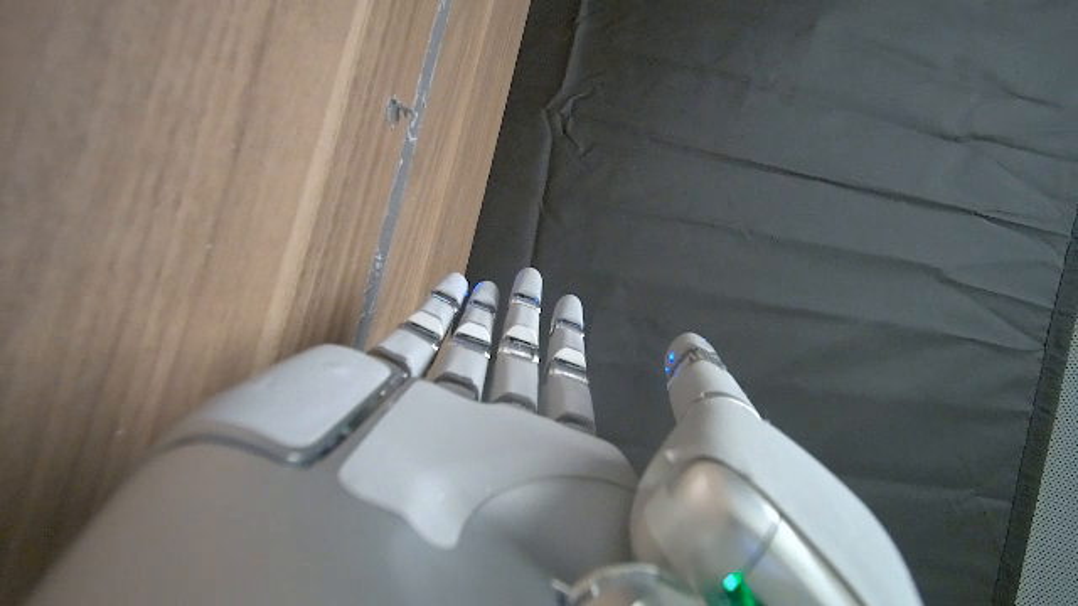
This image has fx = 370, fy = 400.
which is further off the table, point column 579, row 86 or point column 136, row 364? point column 579, row 86
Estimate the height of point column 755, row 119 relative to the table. 33.0 cm
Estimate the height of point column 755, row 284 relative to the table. 37.7 cm
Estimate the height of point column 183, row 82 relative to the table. 0.0 cm
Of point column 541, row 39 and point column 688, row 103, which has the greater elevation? point column 688, row 103
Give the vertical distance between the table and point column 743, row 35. 28.9 cm
